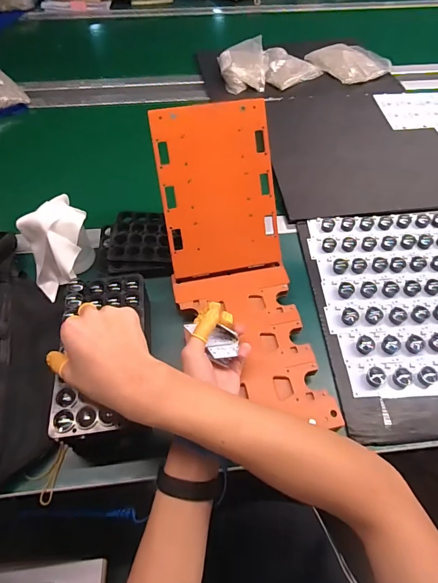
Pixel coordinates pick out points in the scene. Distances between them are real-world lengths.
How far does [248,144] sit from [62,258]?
30.3 centimetres

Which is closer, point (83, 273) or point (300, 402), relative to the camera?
point (300, 402)

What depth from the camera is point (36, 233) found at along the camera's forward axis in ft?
1.68

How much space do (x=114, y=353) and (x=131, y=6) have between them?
1316 mm

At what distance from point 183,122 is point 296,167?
301 millimetres

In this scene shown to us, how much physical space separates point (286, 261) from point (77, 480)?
1.355ft

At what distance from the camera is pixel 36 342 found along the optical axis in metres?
0.52

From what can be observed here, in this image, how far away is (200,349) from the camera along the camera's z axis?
1.335ft

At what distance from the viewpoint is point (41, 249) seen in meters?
0.52

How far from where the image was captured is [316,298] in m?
0.56

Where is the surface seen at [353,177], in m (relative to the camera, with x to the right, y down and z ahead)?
(0.254, -0.218, 0.681)

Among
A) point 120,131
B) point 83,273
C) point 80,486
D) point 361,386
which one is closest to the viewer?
point 80,486

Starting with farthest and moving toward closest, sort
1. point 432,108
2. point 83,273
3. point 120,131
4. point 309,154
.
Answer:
point 120,131, point 432,108, point 309,154, point 83,273

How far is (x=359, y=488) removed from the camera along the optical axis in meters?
0.34

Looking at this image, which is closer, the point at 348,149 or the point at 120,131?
the point at 348,149

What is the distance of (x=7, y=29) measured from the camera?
1.04 metres

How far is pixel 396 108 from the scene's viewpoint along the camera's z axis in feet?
2.62

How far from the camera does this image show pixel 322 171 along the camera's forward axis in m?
0.69

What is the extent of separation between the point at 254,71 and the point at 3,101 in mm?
585

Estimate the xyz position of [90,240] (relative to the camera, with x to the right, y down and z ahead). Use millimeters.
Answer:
(-209, -85, 594)

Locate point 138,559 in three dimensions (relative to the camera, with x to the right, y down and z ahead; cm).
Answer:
(-7.6, 24.9, 37.4)

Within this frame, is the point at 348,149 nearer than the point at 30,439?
No

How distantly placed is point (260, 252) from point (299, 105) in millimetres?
451
